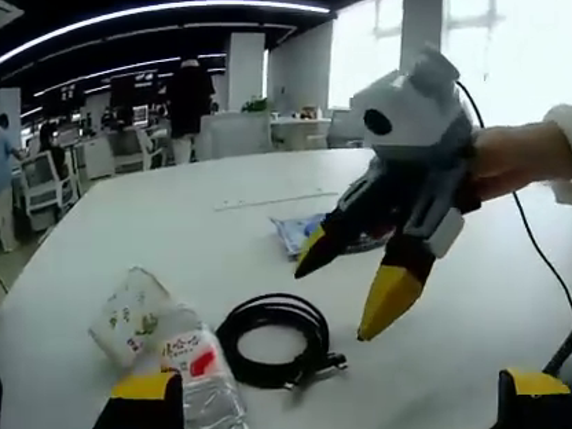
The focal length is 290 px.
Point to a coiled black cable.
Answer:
(277, 340)

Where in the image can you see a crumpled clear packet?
(131, 315)

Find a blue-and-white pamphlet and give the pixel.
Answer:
[299,234]

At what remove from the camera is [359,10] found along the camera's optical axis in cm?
352.8

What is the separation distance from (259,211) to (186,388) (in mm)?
444

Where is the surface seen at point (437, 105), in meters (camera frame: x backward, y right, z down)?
(-0.161, 0.094, -0.075)

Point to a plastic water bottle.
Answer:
(211, 406)

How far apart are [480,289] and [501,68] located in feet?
8.537

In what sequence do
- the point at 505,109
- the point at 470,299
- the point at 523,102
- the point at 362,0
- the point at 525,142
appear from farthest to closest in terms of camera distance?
the point at 362,0 > the point at 505,109 > the point at 523,102 > the point at 470,299 > the point at 525,142

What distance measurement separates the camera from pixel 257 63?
18.210 ft

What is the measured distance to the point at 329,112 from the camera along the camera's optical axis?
4.758 metres

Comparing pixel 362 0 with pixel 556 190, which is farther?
pixel 362 0

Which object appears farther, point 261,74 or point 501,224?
point 261,74

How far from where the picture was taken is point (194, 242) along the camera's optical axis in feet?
1.527

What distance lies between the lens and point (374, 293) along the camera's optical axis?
16.2 centimetres

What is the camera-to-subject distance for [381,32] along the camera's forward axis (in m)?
3.226

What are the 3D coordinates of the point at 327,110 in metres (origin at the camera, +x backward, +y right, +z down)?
(-4.785, 0.665, -1.811)

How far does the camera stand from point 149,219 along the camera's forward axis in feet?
1.892

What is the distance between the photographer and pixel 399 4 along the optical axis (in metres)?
2.798

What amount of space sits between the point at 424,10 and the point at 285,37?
13.304 feet

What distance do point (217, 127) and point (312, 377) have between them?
5.767 ft
